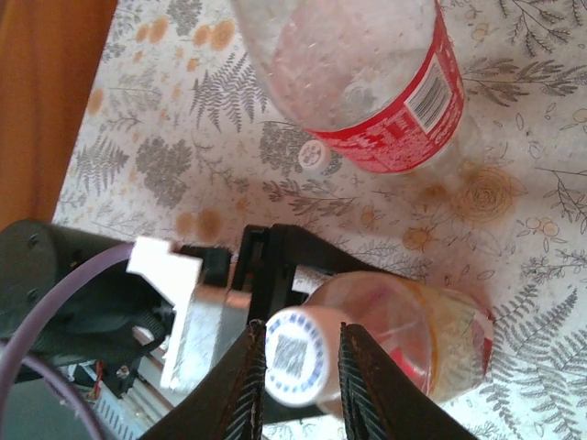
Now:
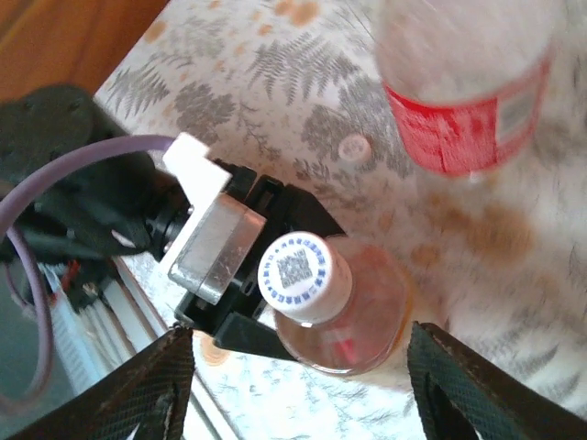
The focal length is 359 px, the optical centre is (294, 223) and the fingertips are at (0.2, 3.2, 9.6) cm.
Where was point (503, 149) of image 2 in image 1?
[438, 131]
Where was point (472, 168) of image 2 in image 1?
[416, 159]
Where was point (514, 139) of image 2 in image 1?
[442, 119]
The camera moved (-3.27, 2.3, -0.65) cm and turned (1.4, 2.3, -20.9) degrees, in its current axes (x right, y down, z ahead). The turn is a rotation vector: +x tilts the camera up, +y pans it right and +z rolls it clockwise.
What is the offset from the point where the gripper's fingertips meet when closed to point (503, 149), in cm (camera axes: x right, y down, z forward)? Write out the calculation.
Same point in image 1: (438, 131)
Lens distortion: small
Corrected for the turn = (438, 131) rotated by (-1.4, -2.3, 20.9) degrees = (442, 195)
Parallax in x = 442 - 503 = -61 px
Pixels from centre = 442 - 294 = 148 px
Depth = (focal length * move right - pixels from centre * move ahead) / parallax = (359 * (-3.27) - 148 * (-0.65)) / (-61) = (-1173.93 - (-96.2)) / (-61) = -1077.73 / (-61) = 17.7 cm
Right of the camera = (x - centre x) * depth / focal length = (503 - 294) * 17.7 / 359 = 10.3 cm
Down from the camera = (y - centre y) * depth / focal length = (149 - 223) * 17.7 / 359 = -3.6 cm
From the fingertips = (right, down, depth) - fingertips = (10.3, -3.6, 17.7) - (0.2, 3.2, 9.6) = (10.1, -6.8, 8.1) cm
Would the fingertips close on that exact spot? no
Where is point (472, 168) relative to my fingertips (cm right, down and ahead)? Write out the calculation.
Same point in image 1: (416, 159)
Lens distortion: small
Corrected for the turn = (416, 159) rotated by (-1.4, -2.3, 20.9) degrees = (413, 213)
Parallax in x = 413 - 472 = -59 px
Pixels from centre = 413 - 294 = 119 px
Depth = (focal length * move right - pixels from centre * move ahead) / parallax = (359 * (-3.27) - 119 * (-0.65)) / (-59) = (-1173.93 - (-77.35)) / (-59) = -1096.58 / (-59) = 18.6 cm
Right of the camera = (x - centre x) * depth / focal length = (472 - 294) * 18.6 / 359 = 9.2 cm
Down from the camera = (y - centre y) * depth / focal length = (168 - 223) * 18.6 / 359 = -2.8 cm
From the fingertips = (right, down, depth) - fingertips = (9.2, -2.8, 18.6) - (0.2, 3.2, 9.6) = (9.0, -6.0, 9.0) cm
Would the fingertips close on that exact spot? no
